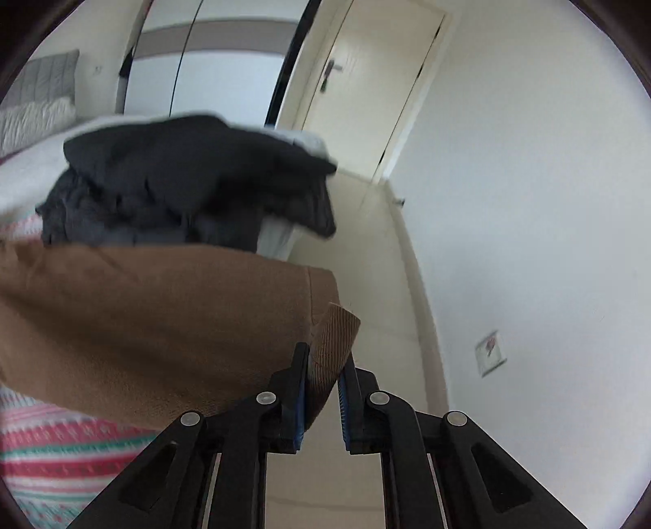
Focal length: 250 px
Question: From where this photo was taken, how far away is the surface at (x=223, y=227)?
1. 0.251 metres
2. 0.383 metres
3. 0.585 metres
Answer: 1.

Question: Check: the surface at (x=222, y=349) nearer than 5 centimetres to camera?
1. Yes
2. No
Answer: 2.

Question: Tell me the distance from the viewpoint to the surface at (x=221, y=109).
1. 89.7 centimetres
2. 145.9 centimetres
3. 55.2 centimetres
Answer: 2.

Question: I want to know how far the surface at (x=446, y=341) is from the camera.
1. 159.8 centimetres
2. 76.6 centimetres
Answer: 2.

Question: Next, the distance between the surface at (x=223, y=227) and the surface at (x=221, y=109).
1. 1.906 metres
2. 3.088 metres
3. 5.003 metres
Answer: 1.

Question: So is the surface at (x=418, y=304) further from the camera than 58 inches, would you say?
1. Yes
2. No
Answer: 2.

